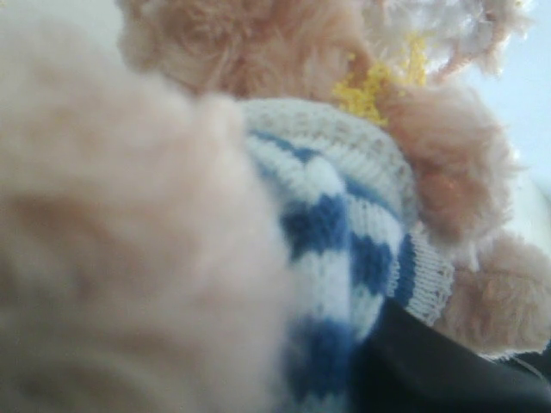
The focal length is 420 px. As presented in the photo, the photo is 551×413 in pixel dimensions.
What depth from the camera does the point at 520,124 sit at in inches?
36.76
